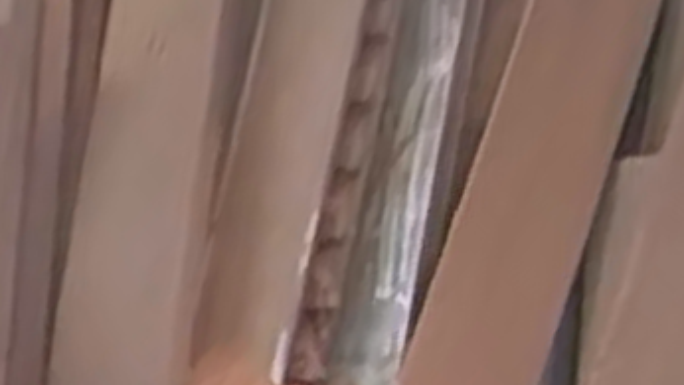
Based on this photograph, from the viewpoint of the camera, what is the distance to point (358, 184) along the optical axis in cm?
122.6

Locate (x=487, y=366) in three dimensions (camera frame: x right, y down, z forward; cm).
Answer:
(12.7, 15.3, 137.7)

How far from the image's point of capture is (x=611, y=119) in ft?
3.984

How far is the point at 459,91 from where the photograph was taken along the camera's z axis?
121.8cm

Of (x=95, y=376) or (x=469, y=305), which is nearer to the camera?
(x=95, y=376)

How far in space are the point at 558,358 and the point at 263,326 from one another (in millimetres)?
253

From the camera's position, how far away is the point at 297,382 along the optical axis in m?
1.239

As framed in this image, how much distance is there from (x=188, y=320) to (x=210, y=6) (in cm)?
26.3

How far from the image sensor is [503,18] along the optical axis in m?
1.192

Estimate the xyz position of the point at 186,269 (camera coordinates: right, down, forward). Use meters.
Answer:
(-0.128, 0.064, 1.260)

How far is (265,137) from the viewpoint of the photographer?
125.3cm

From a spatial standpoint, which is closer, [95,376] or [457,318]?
[95,376]

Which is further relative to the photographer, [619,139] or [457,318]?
[457,318]

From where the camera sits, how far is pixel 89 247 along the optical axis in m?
1.280

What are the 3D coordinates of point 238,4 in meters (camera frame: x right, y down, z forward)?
(-0.086, -0.156, 1.262)

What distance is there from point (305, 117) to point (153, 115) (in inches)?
5.36

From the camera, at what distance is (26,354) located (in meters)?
1.253

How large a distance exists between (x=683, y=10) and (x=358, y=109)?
0.872 ft

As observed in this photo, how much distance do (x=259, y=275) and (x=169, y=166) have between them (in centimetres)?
12.1

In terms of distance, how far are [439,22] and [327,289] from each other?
0.232 m

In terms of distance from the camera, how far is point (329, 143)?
48.23 inches
